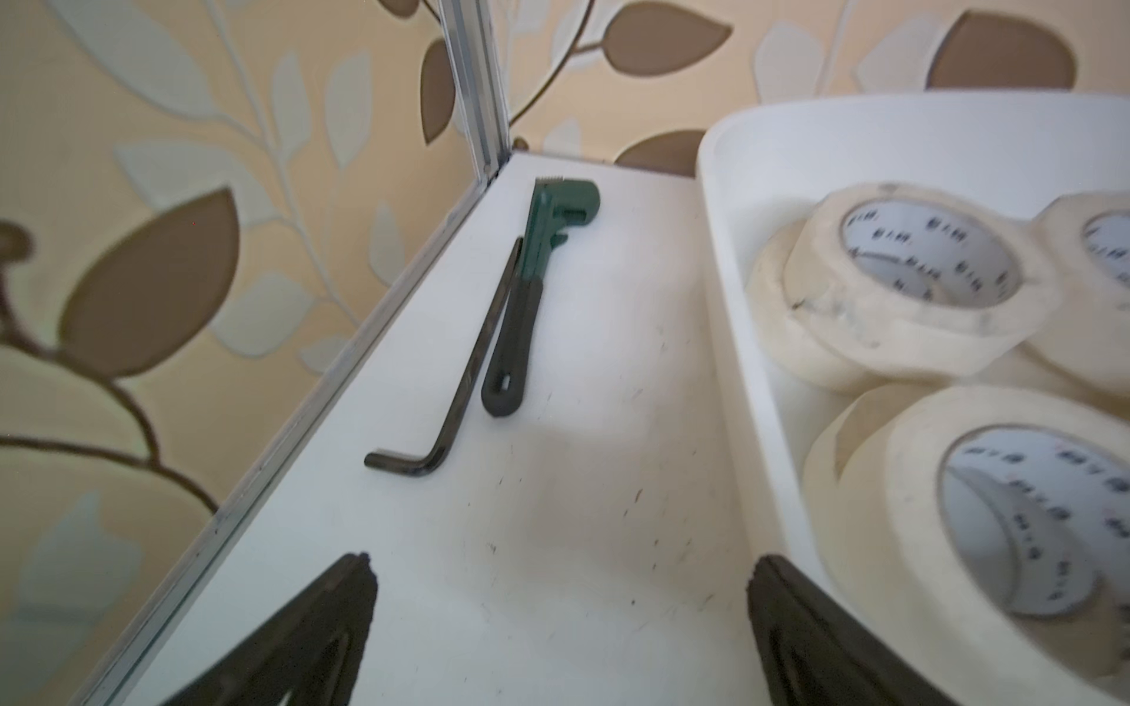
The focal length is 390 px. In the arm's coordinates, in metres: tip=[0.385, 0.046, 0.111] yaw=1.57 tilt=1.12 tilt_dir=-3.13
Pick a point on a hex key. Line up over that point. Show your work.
Hex key: at (382, 459)
Where the gripper would land: (571, 623)
Offset right in the image ≈ -0.110 m
Offset up in the image ≈ 0.076 m
Image right, in the arm's axes = (cos(yaw), sin(yaw)) = (cos(1.57), sin(1.57)) = (0.001, 1.000)
Image up, in the arm's axes = (-sin(yaw), cos(yaw)) = (-1.000, 0.001)
Move = offset right × image right + offset up × image up = -0.110 × (0.001, 1.000) + 0.076 × (-1.000, 0.001) = (-0.076, -0.110) m
New position = tip + move = (0.385, 0.046) + (-0.076, -0.110) = (0.309, -0.064) m
Distance to move = √((-0.076)² + (-0.110)²) = 0.134 m
Lined up to begin with (within 0.02 m)? 0.134 ≥ 0.02, so no
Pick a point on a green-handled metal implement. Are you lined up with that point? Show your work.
Green-handled metal implement: at (567, 199)
Where the gripper would land: (571, 623)
Offset right in the image ≈ 0.002 m
Offset up in the image ≈ 0.284 m
Image right, in the arm's axes = (cos(yaw), sin(yaw)) = (cos(1.57), sin(1.57)) = (0.001, 1.000)
Image up, in the arm's axes = (-sin(yaw), cos(yaw)) = (-1.000, 0.001)
Move = offset right × image right + offset up × image up = 0.002 × (0.001, 1.000) + 0.284 × (-1.000, 0.001) = (-0.284, 0.002) m
New position = tip + move = (0.385, 0.046) + (-0.284, 0.002) = (0.101, 0.048) m
Distance to move = √((-0.284)² + 0.002²) = 0.284 m
Lined up (within 0.02 m)? 0.284 ≥ 0.02, so no
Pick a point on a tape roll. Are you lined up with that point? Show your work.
Tape roll: at (920, 283)
Where the gripper would land: (571, 623)
Offset right in the image ≈ 0.224 m
Offset up in the image ≈ 0.165 m
Image right, in the arm's axes = (cos(yaw), sin(yaw)) = (cos(1.57), sin(1.57)) = (0.001, 1.000)
Image up, in the arm's axes = (-sin(yaw), cos(yaw)) = (-1.000, 0.001)
Move = offset right × image right + offset up × image up = 0.224 × (0.001, 1.000) + 0.165 × (-1.000, 0.001) = (-0.165, 0.224) m
New position = tip + move = (0.385, 0.046) + (-0.165, 0.224) = (0.220, 0.270) m
Distance to move = √((-0.165)² + 0.224²) = 0.278 m
Lined up (within 0.02 m)? 0.278 ≥ 0.02, so no
